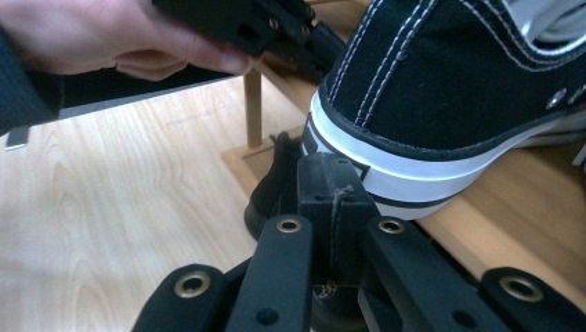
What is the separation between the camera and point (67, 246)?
0.301 metres

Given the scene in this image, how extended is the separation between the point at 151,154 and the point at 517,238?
397 millimetres

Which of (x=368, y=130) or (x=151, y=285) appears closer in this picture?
(x=368, y=130)

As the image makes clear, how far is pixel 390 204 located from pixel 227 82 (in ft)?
1.553

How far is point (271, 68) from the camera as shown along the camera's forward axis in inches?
7.85

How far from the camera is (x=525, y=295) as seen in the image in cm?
5.3

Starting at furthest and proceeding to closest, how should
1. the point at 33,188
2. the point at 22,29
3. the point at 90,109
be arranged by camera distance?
the point at 90,109 > the point at 33,188 > the point at 22,29

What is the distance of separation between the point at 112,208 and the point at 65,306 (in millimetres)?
106

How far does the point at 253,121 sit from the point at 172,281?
1.077ft

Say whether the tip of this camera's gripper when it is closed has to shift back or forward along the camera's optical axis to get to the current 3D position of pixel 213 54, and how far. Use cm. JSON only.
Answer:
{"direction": "forward", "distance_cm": 4.4}

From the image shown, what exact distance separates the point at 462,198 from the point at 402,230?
8.0cm

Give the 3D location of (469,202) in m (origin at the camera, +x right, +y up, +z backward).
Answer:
(0.078, -0.016, -0.133)

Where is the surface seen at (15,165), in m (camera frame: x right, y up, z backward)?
(-0.343, 0.000, -0.370)

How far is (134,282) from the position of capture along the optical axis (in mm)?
282

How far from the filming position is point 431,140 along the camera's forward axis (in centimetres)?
12.0

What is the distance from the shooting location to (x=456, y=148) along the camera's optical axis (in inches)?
4.78

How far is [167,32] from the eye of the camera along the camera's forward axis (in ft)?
0.484

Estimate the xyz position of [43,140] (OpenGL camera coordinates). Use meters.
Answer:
(-0.337, 0.034, -0.404)

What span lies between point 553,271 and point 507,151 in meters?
0.073

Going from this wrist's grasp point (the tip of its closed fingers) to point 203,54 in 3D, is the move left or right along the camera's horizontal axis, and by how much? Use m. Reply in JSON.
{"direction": "left", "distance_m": 0.055}

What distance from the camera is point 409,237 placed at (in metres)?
0.069

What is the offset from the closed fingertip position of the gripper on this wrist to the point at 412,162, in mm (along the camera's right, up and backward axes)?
(40, 8, -10)

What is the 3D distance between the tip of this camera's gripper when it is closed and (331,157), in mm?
13

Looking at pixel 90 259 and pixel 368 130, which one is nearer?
pixel 368 130

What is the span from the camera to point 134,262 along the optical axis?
0.970ft

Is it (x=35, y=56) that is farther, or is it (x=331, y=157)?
(x=35, y=56)

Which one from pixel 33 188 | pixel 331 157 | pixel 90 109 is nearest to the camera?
pixel 331 157
